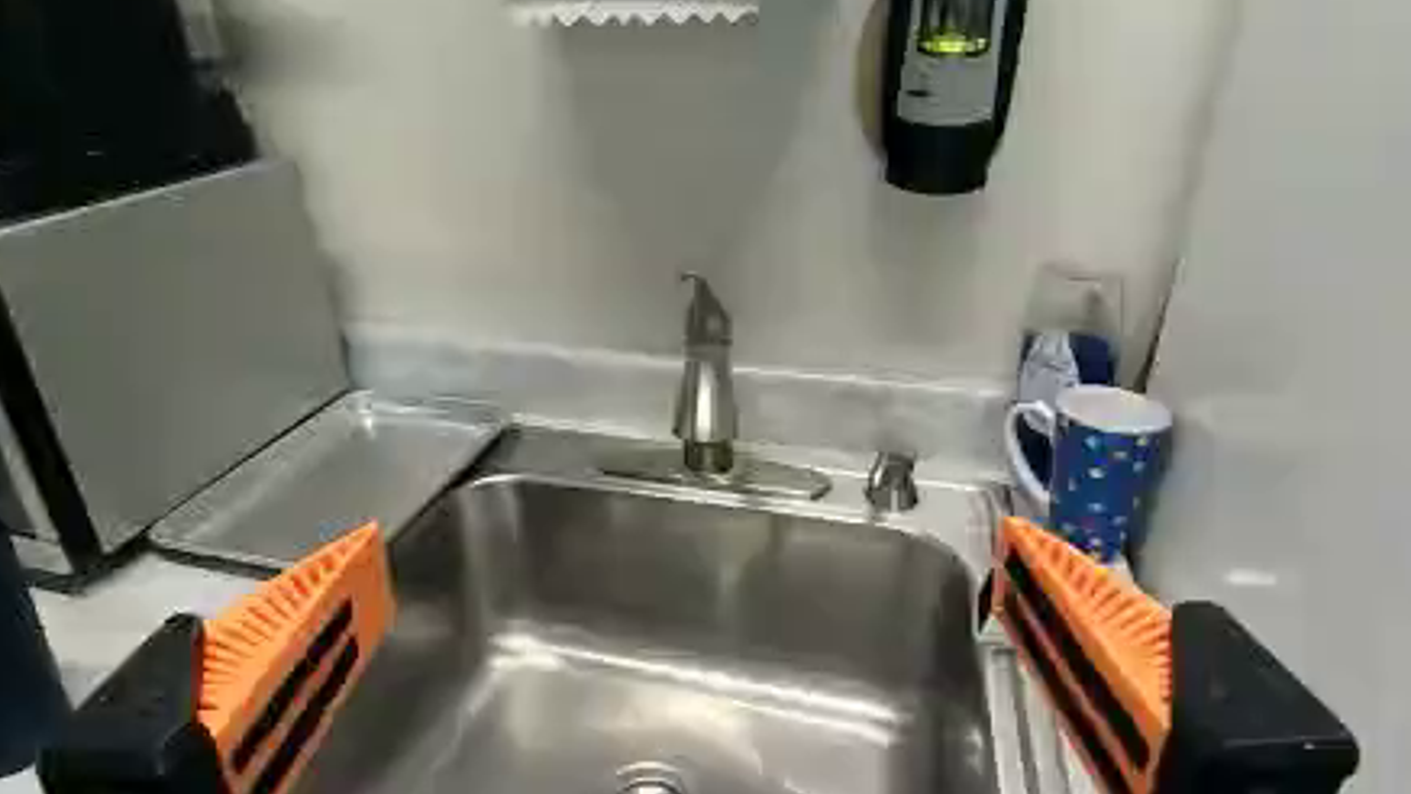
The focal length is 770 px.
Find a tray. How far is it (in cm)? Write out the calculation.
Pixel: (324, 472)
Endpoints: (218, 563), (463, 400)
Apparent span = √((463 − 218)² + (563 − 400)²) = 294 px
Physical span ≈ 33.5 cm
Depth = focal length × physical span / apparent span = 770 × 33.5 / 294 = 87.7 cm
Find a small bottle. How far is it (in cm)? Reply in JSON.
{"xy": [1070, 321], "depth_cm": 73.7}
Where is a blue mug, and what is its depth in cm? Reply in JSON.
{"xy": [1112, 472], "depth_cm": 64.6}
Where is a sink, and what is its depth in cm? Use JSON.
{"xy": [854, 789], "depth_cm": 71.7}
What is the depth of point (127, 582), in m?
0.69
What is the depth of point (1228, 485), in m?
0.53
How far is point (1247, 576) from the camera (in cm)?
48.8
